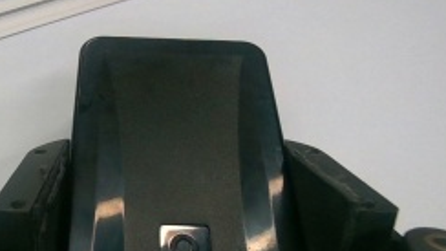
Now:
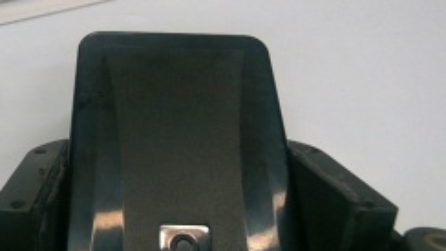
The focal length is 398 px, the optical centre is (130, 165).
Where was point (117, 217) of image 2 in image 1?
moved
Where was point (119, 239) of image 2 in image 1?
moved
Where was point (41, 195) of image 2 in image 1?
on the gripper
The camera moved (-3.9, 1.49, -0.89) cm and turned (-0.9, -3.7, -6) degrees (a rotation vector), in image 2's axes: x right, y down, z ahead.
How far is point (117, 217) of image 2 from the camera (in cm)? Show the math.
Match in image 1: it moved, so can't triangulate
Depth ≈ 8.1 cm
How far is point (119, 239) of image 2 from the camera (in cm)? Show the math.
Match in image 1: it moved, so can't triangulate
Depth ≈ 7.8 cm
